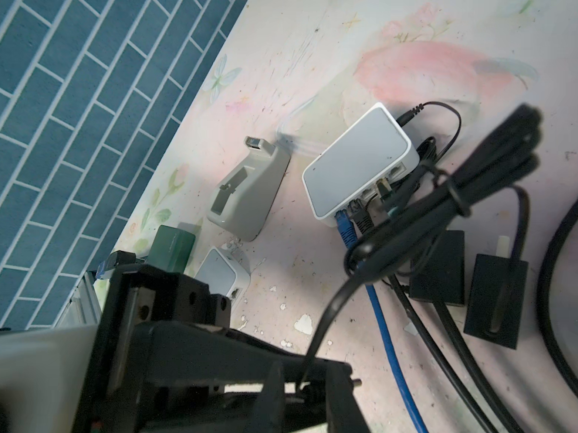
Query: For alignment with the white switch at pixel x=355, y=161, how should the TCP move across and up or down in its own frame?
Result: It needs 2.1 in right and 1.5 in up.
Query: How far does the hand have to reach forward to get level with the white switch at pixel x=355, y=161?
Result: 6.9 in.
